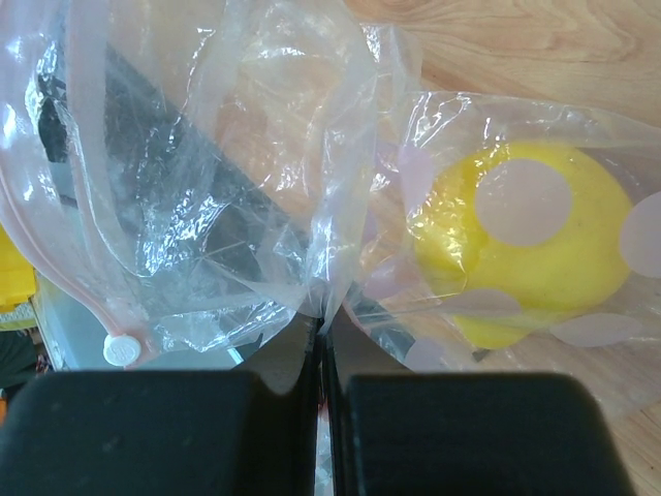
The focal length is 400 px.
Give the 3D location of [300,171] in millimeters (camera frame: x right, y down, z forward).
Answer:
(-16, -46, 246)

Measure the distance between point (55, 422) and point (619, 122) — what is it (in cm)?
19.9

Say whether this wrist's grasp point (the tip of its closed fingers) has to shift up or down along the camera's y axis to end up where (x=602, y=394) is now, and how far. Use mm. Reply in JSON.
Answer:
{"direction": "down", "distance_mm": 43}

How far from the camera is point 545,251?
0.16 meters

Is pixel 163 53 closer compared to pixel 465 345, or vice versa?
pixel 465 345

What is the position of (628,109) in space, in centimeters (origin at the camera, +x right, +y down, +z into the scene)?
(12.0, -5.5, 15.7)

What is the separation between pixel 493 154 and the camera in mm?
175

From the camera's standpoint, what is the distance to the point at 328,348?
0.09 metres

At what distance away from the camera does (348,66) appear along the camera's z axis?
9.62 inches

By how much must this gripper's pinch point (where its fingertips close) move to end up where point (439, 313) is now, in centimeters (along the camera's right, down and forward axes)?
(5.8, 1.4, 5.3)

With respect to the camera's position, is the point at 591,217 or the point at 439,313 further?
the point at 439,313

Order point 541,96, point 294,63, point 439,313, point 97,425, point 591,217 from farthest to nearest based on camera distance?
point 294,63 > point 439,313 > point 541,96 > point 591,217 > point 97,425

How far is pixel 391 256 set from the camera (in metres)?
0.22

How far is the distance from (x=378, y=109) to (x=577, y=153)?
10.8 cm

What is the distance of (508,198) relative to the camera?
16.6 centimetres

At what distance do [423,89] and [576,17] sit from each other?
0.07 m

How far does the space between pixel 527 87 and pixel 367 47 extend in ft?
0.32

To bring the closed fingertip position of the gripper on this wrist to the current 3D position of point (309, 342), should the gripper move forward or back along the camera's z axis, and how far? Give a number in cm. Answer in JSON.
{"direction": "back", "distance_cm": 5.6}

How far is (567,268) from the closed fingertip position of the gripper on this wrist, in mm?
97

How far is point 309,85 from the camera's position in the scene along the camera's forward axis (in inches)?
9.92

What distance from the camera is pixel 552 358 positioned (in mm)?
182

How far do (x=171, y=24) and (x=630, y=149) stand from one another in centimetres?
25.9

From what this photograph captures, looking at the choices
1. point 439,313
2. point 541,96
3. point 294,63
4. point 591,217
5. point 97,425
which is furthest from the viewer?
point 294,63

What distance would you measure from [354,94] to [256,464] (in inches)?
9.14

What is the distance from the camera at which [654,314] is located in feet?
0.51

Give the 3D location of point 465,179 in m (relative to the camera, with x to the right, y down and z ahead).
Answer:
(0.062, -0.030, 0.178)

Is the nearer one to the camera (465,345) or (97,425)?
(97,425)
